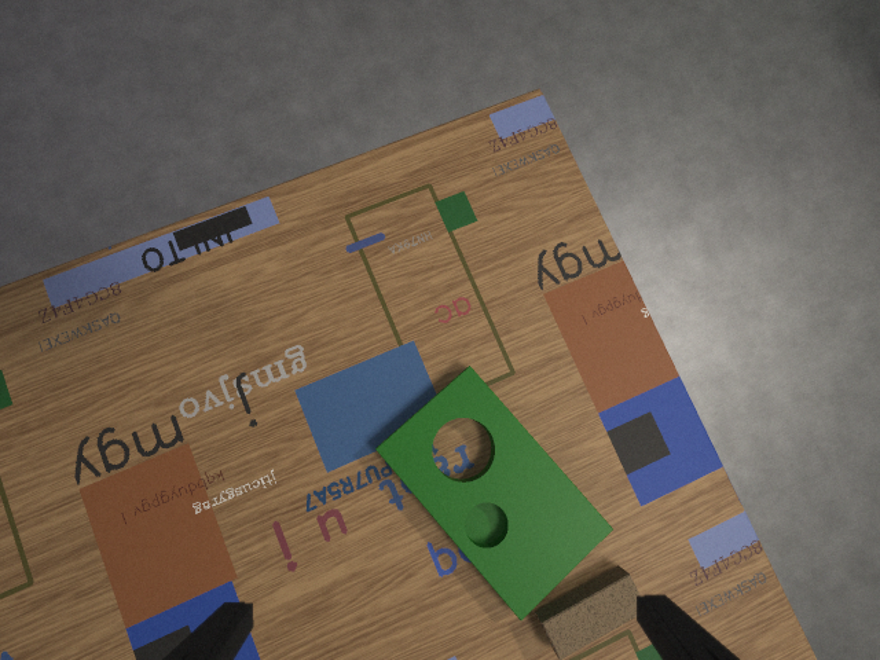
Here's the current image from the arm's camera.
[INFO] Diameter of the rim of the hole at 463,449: 40 mm
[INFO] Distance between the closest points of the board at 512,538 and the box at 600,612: 8 mm
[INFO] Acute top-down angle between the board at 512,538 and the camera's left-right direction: 49°
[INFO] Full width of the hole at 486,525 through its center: 27 mm
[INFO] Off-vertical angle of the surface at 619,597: 90°
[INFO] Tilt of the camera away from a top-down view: 9°
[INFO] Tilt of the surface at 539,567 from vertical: 90°
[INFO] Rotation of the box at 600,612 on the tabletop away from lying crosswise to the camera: 26°
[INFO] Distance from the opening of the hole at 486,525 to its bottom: 10 mm
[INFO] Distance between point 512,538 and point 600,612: 68 mm
